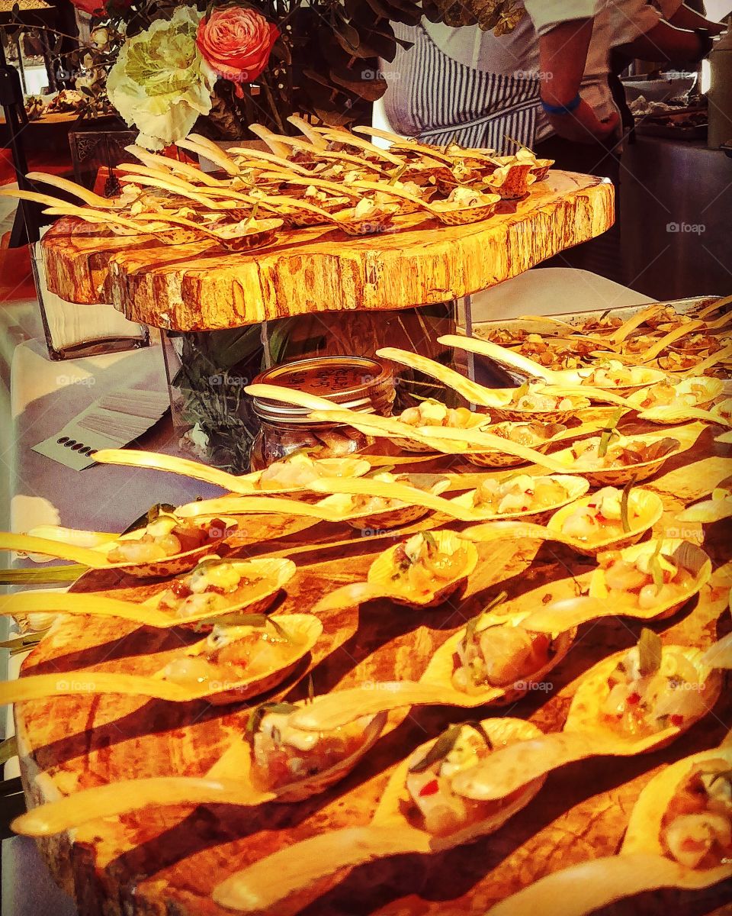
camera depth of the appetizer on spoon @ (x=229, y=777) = 43.1 cm
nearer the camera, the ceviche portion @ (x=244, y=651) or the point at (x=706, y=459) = the ceviche portion @ (x=244, y=651)
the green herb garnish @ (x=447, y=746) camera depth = 42.2 cm
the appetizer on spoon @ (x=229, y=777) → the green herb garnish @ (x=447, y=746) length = 7.2 cm
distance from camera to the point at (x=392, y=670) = 48.0 cm
